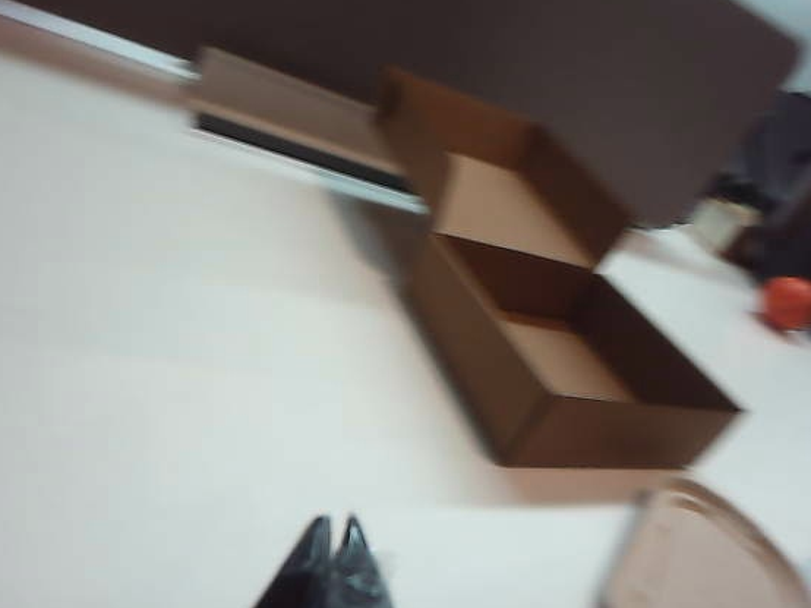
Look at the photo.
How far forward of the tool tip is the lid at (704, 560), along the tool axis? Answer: 22.5cm
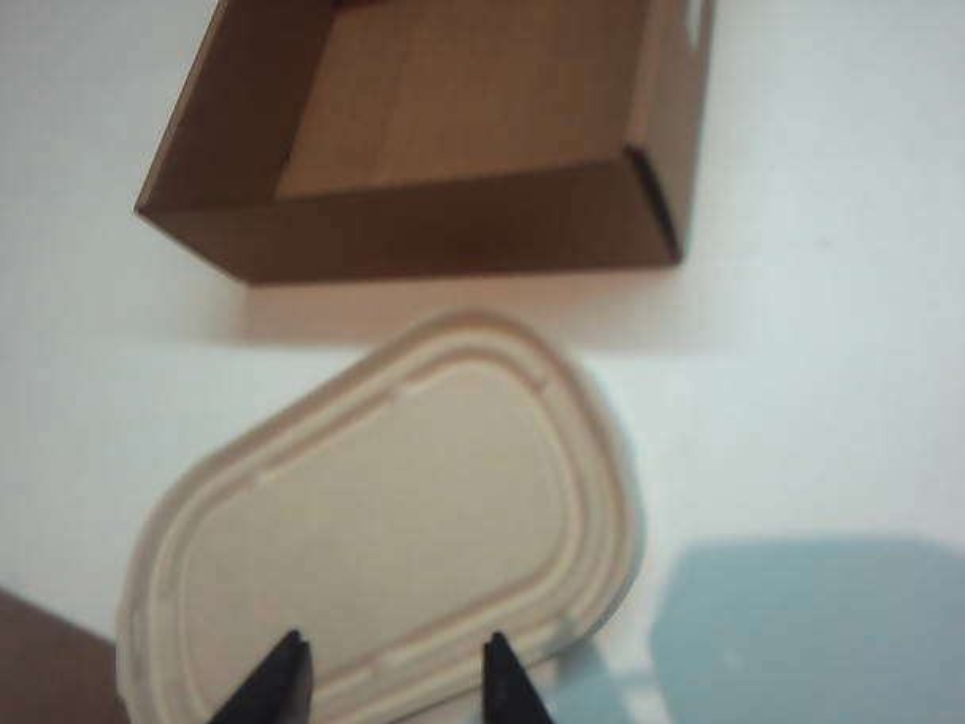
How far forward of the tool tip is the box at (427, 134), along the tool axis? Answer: 26.9cm
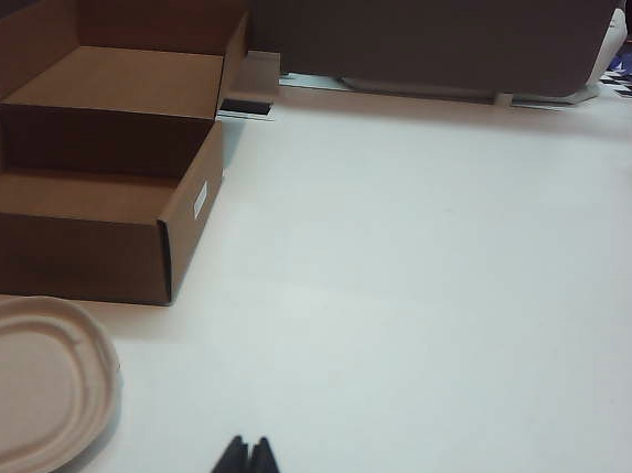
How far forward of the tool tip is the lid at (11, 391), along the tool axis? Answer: 12.3cm
